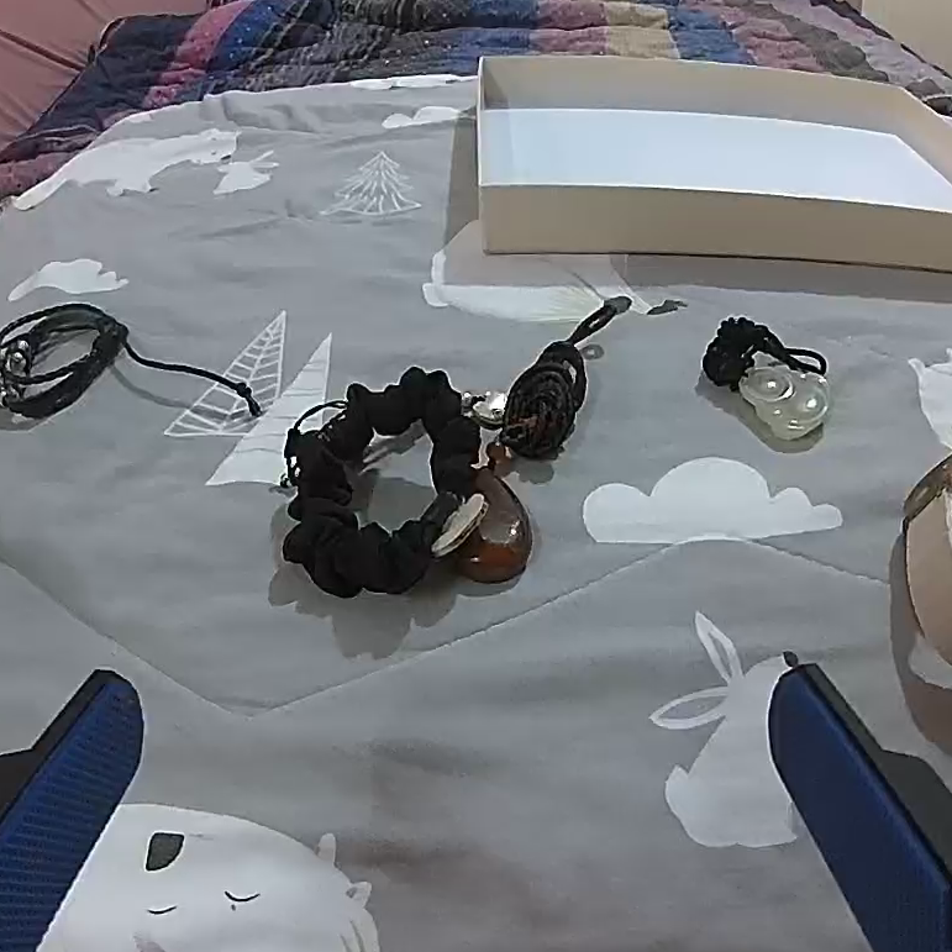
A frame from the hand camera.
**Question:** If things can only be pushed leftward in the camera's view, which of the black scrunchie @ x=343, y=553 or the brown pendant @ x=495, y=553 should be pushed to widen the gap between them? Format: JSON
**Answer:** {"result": "the black scrunchie"}

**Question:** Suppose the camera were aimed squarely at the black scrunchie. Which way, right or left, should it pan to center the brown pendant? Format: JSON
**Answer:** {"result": "right"}

